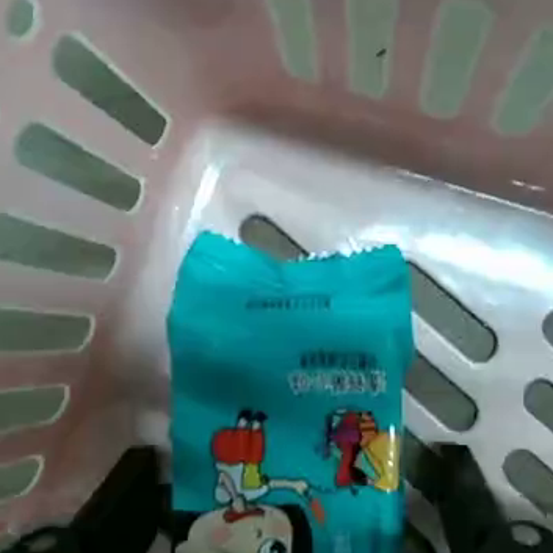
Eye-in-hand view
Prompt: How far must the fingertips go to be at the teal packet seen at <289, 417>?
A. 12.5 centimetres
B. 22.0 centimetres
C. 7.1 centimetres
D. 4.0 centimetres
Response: D.

